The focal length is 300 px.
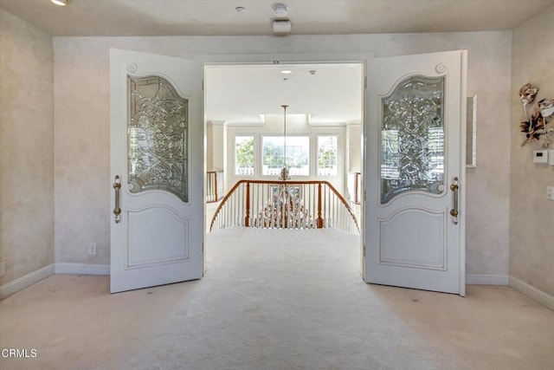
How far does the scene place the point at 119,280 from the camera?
289cm

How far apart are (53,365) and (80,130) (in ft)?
8.00

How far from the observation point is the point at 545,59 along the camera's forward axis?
2709 millimetres

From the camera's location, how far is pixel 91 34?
3266 mm

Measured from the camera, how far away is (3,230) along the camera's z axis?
2.84 metres

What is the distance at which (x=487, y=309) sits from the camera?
8.47ft

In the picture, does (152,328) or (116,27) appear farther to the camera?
(116,27)

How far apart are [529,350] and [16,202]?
4.39m

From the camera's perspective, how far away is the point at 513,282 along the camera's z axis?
3086 millimetres

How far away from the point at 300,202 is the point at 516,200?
4.30m

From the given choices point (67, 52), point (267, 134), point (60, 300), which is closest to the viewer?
point (60, 300)

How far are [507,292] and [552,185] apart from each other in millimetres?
1108

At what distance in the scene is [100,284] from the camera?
10.2 ft

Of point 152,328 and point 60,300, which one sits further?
point 60,300

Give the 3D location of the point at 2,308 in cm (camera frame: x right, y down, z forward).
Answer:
(-233, 104, 258)

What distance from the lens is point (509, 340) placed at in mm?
2111

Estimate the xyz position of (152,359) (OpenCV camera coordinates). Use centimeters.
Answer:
(-77, 107, 187)

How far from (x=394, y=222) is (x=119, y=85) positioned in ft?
9.79

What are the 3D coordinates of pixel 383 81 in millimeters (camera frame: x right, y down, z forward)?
(1078, -1048, 3061)

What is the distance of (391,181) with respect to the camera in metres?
3.09

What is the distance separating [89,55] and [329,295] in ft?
11.8

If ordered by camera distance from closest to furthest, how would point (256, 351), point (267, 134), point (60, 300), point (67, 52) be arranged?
point (256, 351) < point (60, 300) < point (67, 52) < point (267, 134)

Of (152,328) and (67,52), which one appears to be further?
(67,52)
